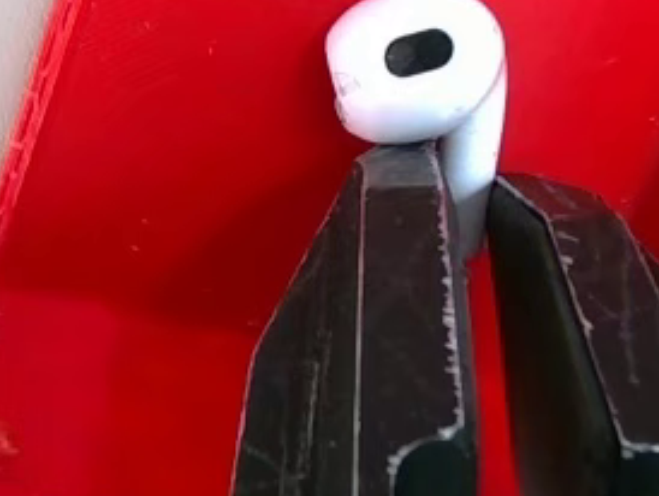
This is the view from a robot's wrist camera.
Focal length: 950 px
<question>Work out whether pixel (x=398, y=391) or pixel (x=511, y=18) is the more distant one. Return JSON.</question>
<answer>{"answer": "pixel (x=511, y=18)"}</answer>
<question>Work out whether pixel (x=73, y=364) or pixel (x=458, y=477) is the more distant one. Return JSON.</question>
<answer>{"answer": "pixel (x=73, y=364)"}</answer>
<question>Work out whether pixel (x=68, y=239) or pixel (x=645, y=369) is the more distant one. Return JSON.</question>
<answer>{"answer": "pixel (x=68, y=239)"}</answer>
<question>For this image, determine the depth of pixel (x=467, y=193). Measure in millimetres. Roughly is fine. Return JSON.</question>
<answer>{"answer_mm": 93}</answer>
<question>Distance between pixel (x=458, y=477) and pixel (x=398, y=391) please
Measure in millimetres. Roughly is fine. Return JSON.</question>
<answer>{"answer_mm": 6}</answer>
